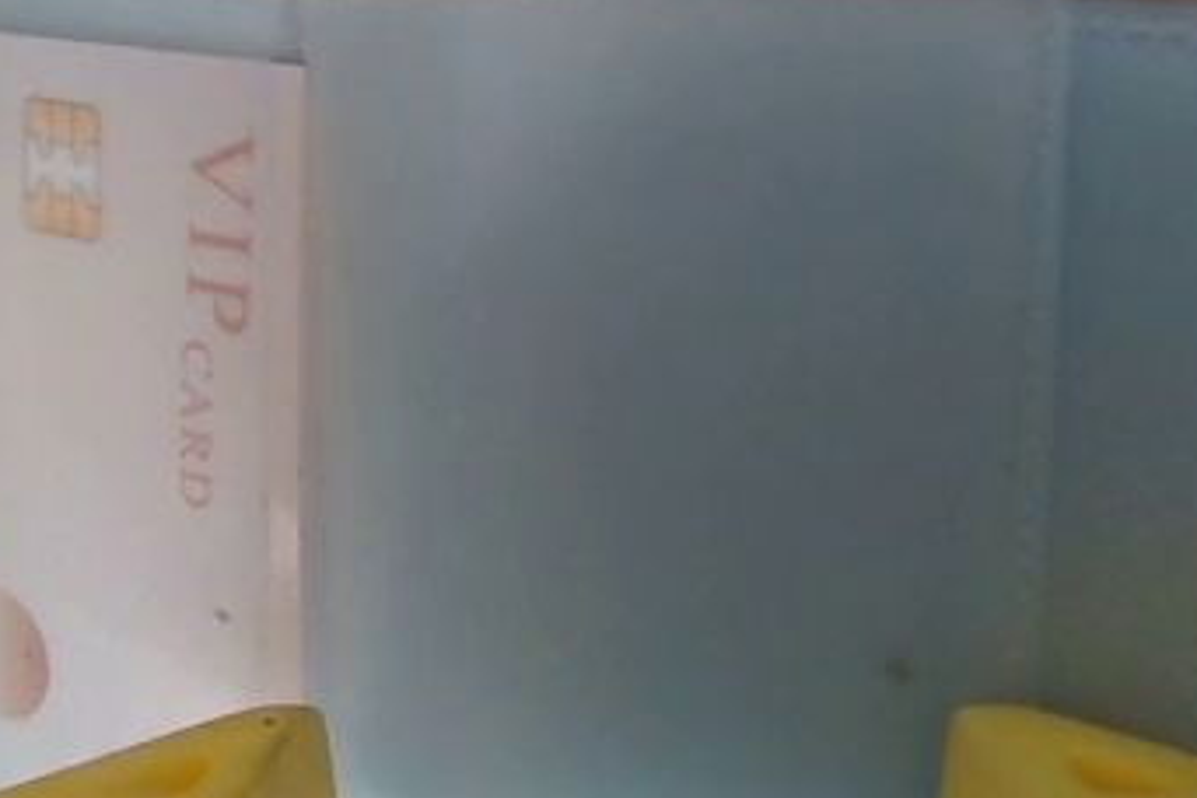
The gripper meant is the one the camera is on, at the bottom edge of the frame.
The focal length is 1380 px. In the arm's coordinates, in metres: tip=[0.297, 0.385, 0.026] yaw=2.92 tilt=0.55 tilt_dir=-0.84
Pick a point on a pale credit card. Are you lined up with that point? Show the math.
Pale credit card: pixel (75, 414)
Where the gripper would land: (675, 739)
Offset right in the image ≈ -0.057 m
Offset up in the image ≈ 0.017 m
Image right, in the arm's axes = (cos(yaw), sin(yaw)) = (cos(2.92), sin(2.92)) = (-0.976, 0.220)
Image up, in the arm's axes = (-sin(yaw), cos(yaw)) = (-0.220, -0.976)
Move = offset right × image right + offset up × image up = -0.057 × (-0.976, 0.220) + 0.017 × (-0.220, -0.976) = (0.052, -0.029) m
Target = tip + move = (0.297, 0.385) + (0.052, -0.029) = (0.349, 0.356) m
Length of the move = √(0.052² + (-0.029)²) = 0.060 m
Lined up (within 0.02 m)? 0.060 ≥ 0.02, so no
